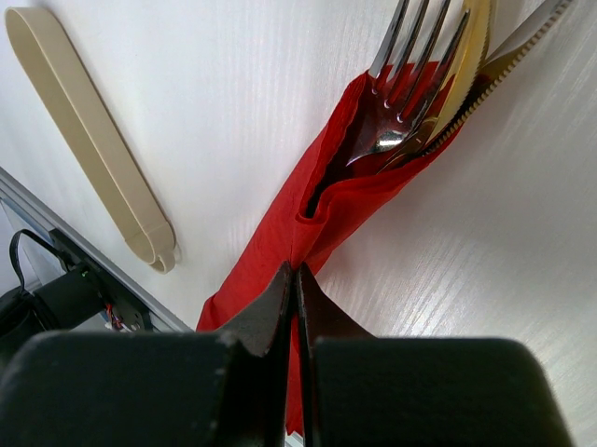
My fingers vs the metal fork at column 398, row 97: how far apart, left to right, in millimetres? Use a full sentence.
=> The lateral shift required before the jaws line up with the metal fork at column 398, row 97 is 33 mm right.
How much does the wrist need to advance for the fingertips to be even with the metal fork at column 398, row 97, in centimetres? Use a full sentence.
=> For the fingertips to be even with the metal fork at column 398, row 97, the arm must advance 2.0 cm.
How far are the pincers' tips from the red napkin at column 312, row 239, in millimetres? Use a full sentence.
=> The red napkin at column 312, row 239 is located 26 mm from the end effector's fingertips.
